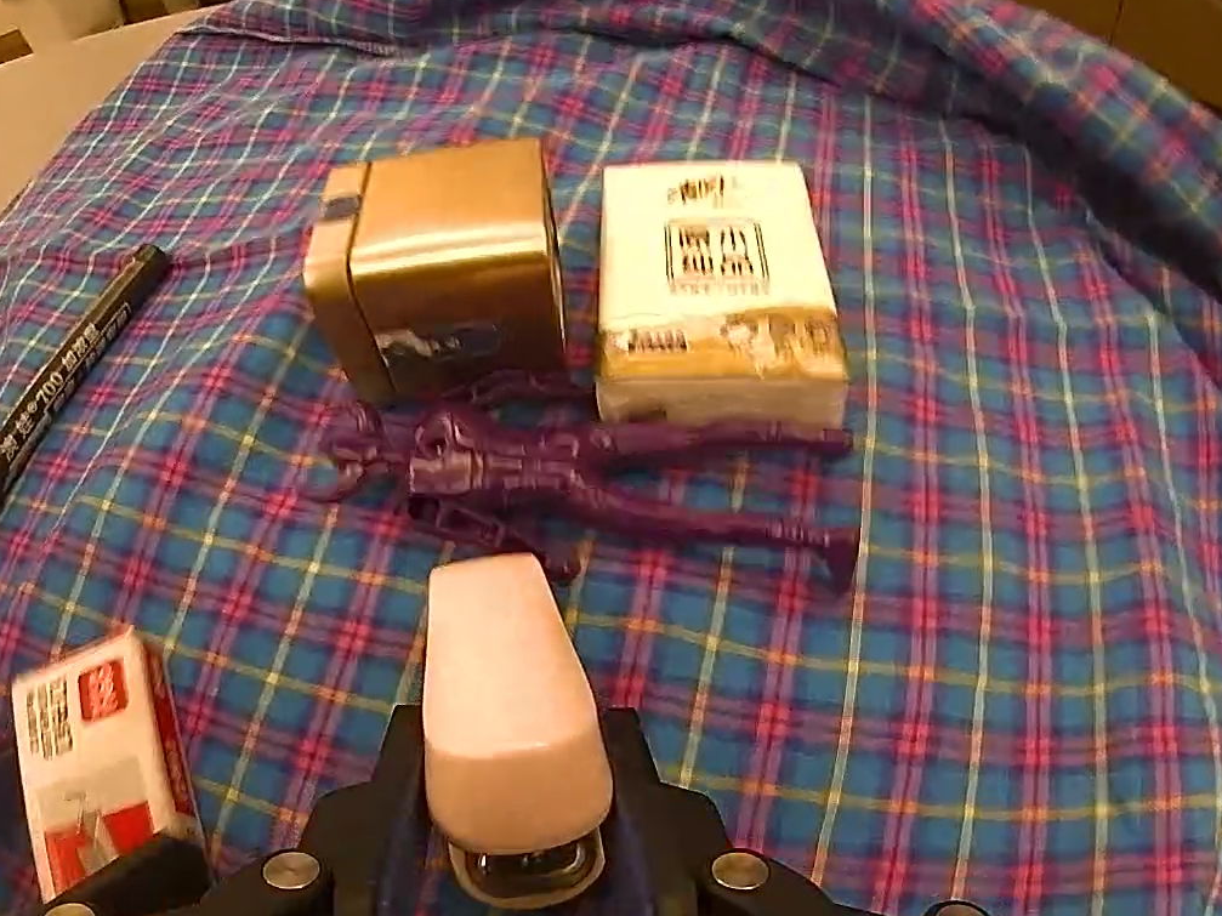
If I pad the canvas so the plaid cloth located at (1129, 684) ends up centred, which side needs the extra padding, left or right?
right

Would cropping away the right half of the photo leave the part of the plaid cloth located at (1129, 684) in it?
no

